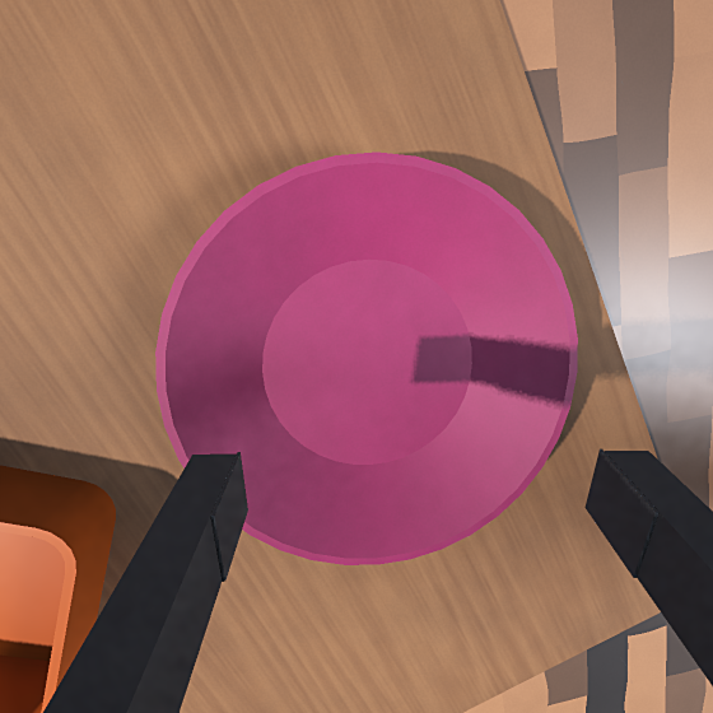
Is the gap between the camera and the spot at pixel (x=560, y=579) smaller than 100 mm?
no

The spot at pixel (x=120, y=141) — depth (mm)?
The spot at pixel (x=120, y=141) appears at a camera distance of 145 mm.

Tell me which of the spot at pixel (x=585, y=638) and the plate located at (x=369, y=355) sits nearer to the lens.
In the comparison between the spot at pixel (x=585, y=638) and the plate located at (x=369, y=355), the closer to the camera is the plate located at (x=369, y=355).

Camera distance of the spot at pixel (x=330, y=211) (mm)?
The picture puts the spot at pixel (x=330, y=211) at a depth of 143 mm.

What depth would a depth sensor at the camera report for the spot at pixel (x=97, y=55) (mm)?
The distance between the lens and the spot at pixel (x=97, y=55) is 139 mm.

